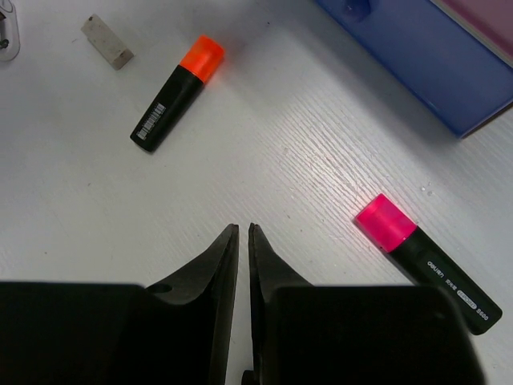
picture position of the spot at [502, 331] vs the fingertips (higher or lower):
lower
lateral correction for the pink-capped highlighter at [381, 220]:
right
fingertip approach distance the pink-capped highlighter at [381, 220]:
4 centimetres
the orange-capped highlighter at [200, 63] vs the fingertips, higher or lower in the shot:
higher
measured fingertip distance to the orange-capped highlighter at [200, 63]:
17 centimetres
